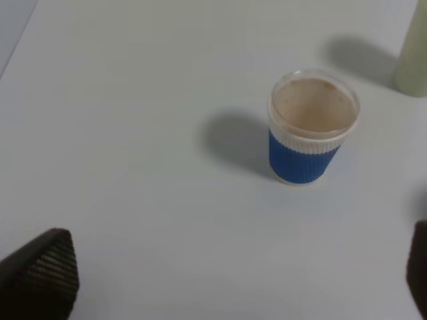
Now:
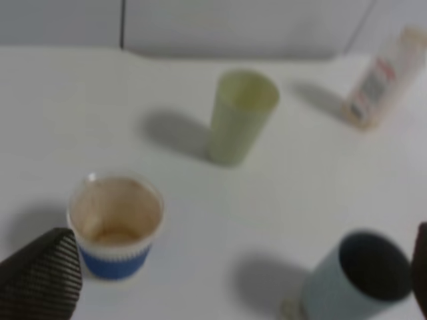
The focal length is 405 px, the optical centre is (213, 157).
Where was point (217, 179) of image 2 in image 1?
[403, 107]
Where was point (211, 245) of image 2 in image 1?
[394, 167]
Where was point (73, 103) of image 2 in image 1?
[259, 31]
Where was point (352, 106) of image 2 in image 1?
out of view
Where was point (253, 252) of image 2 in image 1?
out of view
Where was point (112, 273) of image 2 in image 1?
[296, 172]
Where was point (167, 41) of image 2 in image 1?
out of view
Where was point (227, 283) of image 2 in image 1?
[410, 204]
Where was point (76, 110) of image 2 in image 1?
[261, 38]
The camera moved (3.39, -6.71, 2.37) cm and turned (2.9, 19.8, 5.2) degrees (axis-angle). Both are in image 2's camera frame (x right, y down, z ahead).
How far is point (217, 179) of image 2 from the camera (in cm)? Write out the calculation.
Match in image 1: (403, 107)
Lens distortion: small
Corrected for the turn = (403, 107) rotated by (-2.9, -19.8, -5.2) degrees = (247, 122)
Disparity in y = 122 - 179 = -57 px
Pixels from centre = 122 - 157 = -35 px
Depth = (focal length × move down - pixels from centre × move ahead) / disparity = (405 × (-6.71) - (-35) × 2.37) / (-57) = (-2717.55 - (-82.95)) / (-57) = -2634.6 / (-57) = 46.2 cm
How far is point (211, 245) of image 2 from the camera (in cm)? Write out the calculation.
Match in image 1: (394, 167)
Lens distortion: small
Corrected for the turn = (394, 167) rotated by (-2.9, -19.8, -5.2) degrees = (245, 177)
Disparity in y = 177 - 245 = -68 px
Pixels from centre = 177 - 157 = 20 px
Depth = (focal length × move down - pixels from centre × move ahead) / disparity = (405 × (-6.71) - 20 × 2.37) / (-68) = (-2717.55 - 47.4) / (-68) = -2764.95 / (-68) = 40.7 cm
